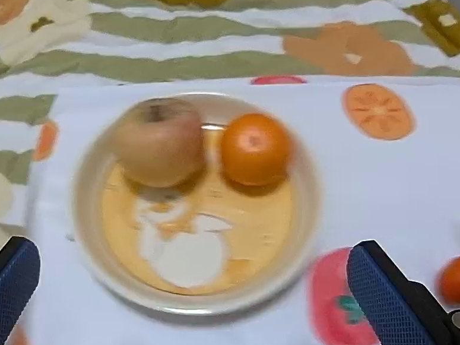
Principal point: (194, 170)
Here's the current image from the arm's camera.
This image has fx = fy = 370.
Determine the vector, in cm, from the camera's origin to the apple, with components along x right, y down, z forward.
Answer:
(-2.4, 0.4, 25.8)
